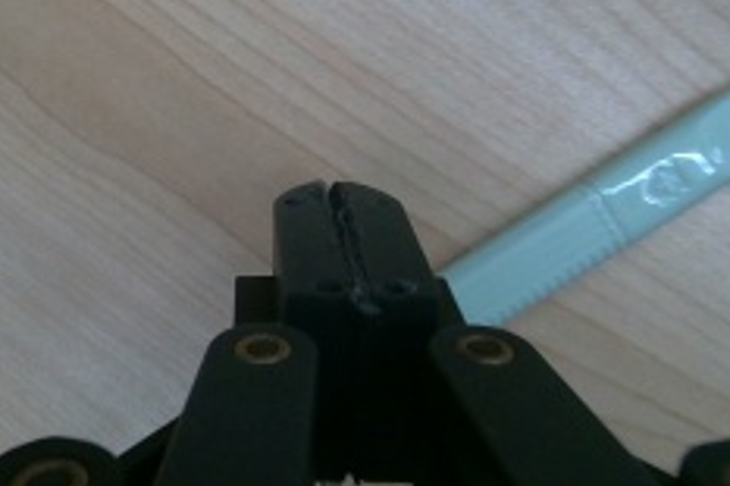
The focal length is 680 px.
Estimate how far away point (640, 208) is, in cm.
10.5
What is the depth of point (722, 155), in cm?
10.4
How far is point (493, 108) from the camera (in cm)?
11.1
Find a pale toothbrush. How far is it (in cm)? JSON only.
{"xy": [693, 164], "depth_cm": 10.4}
